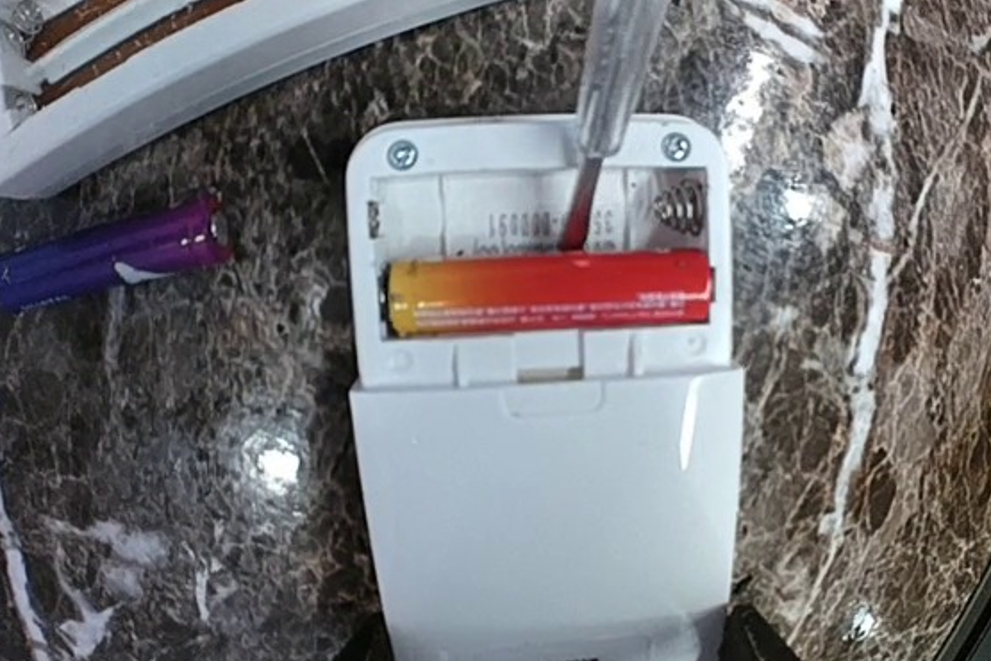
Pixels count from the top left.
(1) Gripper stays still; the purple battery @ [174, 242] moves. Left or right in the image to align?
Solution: Right
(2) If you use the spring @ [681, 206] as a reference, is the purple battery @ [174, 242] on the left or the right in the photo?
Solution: Left
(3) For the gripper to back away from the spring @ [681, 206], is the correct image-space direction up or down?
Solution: Down
